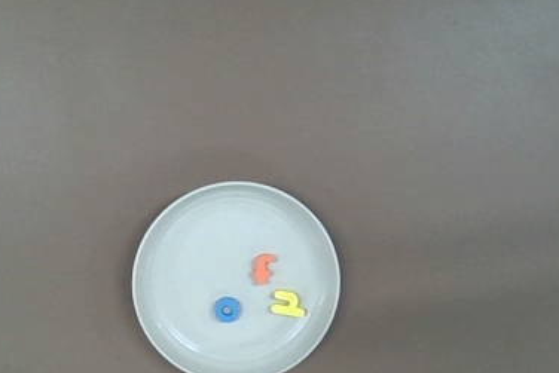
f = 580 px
Looking at the plate, how wide is it? About 19.8 centimetres.
